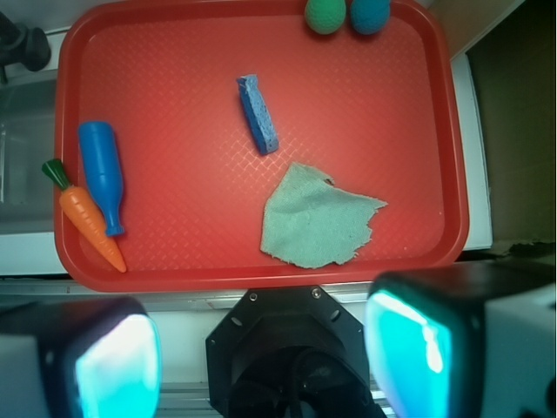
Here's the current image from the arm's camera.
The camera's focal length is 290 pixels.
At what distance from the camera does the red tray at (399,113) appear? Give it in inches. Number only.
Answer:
11.6
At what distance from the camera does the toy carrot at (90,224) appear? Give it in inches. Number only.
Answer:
10.2
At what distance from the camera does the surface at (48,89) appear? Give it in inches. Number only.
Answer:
11.3
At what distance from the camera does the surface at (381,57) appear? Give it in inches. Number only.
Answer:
11.7
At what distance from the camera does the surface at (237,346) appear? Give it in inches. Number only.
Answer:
9.9
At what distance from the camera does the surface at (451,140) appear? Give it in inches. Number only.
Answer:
11.2
